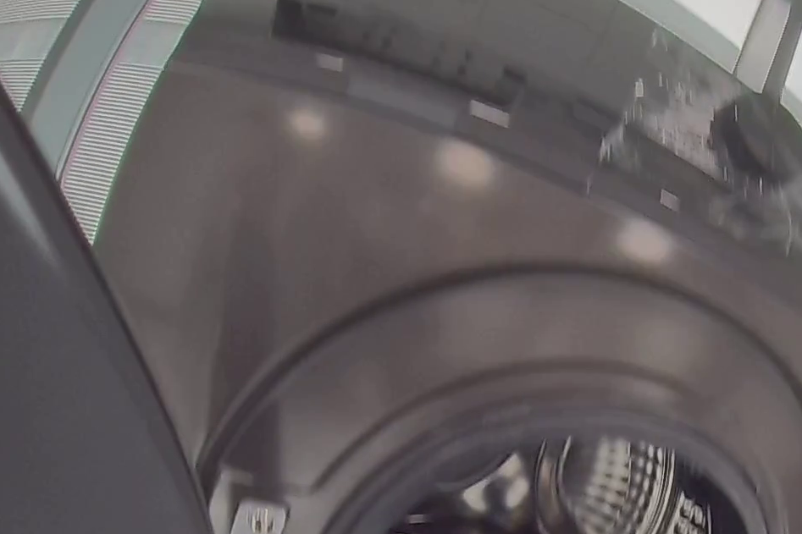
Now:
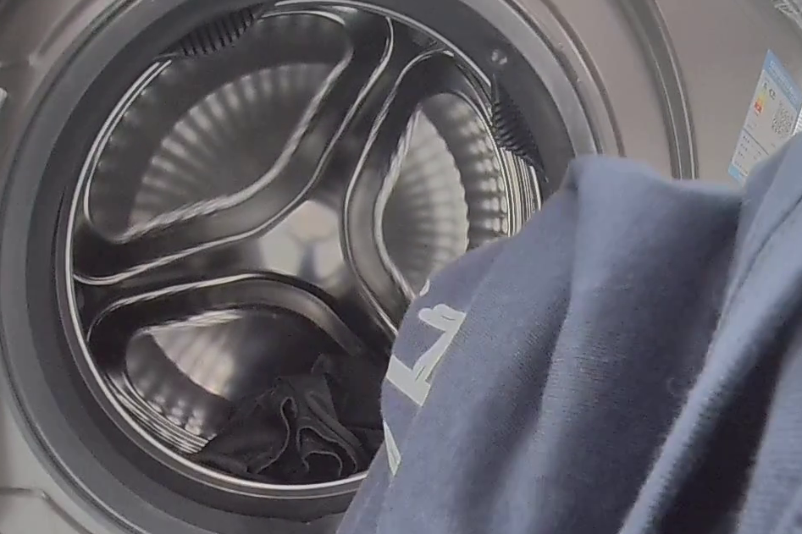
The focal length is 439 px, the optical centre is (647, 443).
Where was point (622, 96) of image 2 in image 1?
[787, 479]
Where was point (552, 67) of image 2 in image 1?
[737, 480]
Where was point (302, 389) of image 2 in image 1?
out of view
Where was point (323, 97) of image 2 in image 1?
hidden
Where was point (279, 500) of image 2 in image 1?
out of view
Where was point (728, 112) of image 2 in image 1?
out of view
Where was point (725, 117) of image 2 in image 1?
out of view
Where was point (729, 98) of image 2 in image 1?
out of view
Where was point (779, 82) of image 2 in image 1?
out of view
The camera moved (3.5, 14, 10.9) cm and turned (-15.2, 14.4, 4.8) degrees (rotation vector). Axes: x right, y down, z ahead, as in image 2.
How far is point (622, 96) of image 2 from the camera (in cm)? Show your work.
Same point in image 1: (787, 479)
Lens distortion: too large to triangulate
Depth by eye ≈ 21.6 cm
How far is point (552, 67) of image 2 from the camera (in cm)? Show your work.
Same point in image 1: (737, 480)
Lens distortion: too large to triangulate
Depth by eye ≈ 18.1 cm
